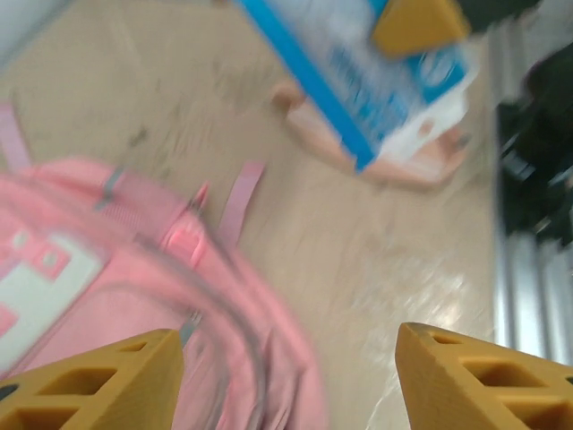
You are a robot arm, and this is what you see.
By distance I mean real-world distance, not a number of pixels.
The spot at (204, 80) and the spot at (287, 118) are 145 mm apart.
By my estimate, the spot at (287, 118) is 466 mm from the camera.
Measured from the camera, the farther of the spot at (318, 26) and the spot at (171, 270) is the spot at (171, 270).
Comparing how far the spot at (204, 80) and the spot at (229, 375) are from the camera, the nearer is the spot at (229, 375).
